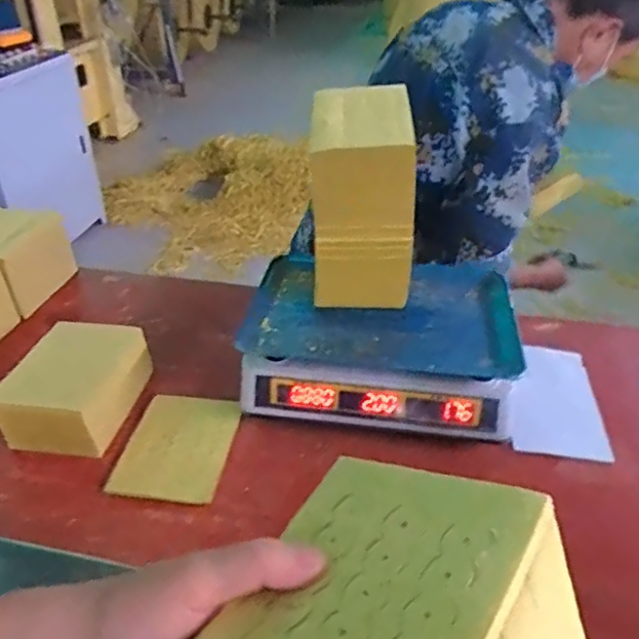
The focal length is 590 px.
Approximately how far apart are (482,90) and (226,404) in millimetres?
617

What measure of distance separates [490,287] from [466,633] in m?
0.625

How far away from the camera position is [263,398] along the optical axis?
69.8cm

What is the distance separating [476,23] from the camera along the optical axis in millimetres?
964

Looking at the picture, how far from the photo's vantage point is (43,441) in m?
0.674

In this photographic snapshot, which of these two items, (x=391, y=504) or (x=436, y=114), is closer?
(x=391, y=504)

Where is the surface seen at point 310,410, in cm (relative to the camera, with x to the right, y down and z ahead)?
(-1.1, 10.7, 70.1)

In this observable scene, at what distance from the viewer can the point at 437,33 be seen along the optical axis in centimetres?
100.5

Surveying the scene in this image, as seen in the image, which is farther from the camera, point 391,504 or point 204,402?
point 204,402

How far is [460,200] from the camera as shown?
0.995m

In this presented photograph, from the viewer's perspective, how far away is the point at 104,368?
2.314 feet

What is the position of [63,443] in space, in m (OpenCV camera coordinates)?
(-0.291, 0.141, 0.670)

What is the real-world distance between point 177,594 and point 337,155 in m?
0.462

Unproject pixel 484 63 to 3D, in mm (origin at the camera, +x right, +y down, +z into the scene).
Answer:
(254, -395, 905)

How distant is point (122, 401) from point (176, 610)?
49.6 cm

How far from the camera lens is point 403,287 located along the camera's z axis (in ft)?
2.431

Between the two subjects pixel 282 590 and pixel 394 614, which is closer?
pixel 394 614

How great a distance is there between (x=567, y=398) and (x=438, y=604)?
1.930 feet

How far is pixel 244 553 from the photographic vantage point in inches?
10.86

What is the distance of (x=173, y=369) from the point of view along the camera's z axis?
0.828m

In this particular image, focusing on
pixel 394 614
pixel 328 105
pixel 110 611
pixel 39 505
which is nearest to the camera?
pixel 394 614

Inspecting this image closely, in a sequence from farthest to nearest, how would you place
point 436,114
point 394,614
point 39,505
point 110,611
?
point 436,114, point 39,505, point 110,611, point 394,614

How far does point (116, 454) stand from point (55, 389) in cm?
10.1
